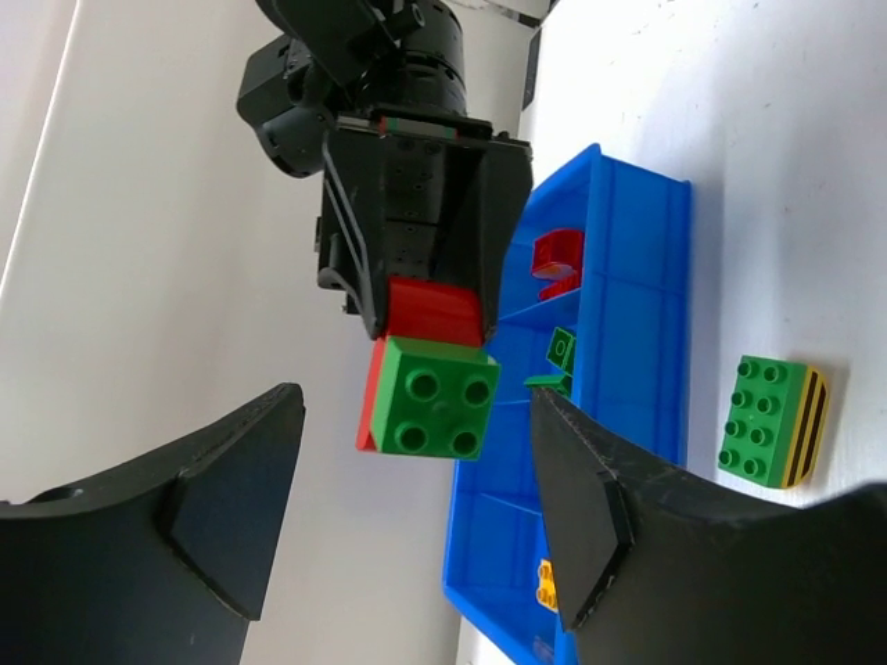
Distance from the claw tips to the red lego at (559,250) is estimated at 361 mm.
Distance from the fingertips to the green brick at (435,394): 10 mm.
